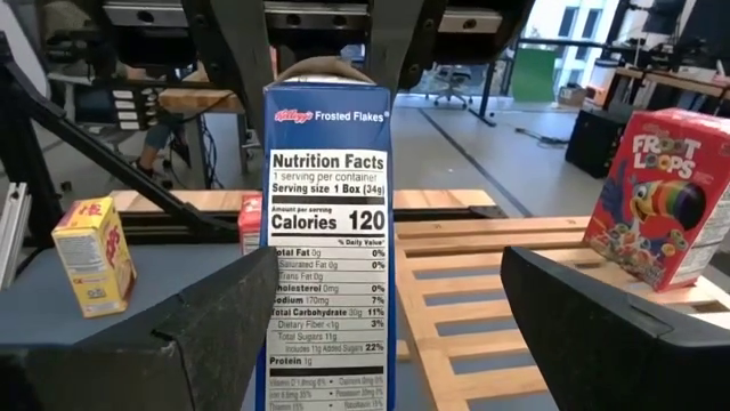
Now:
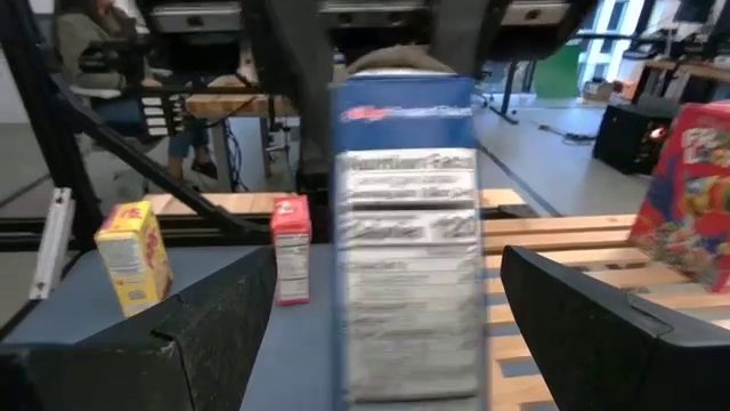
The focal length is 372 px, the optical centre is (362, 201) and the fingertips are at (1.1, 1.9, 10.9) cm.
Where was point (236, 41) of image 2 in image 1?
[190, 36]
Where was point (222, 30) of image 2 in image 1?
[172, 26]
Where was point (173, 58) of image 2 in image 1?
[125, 51]
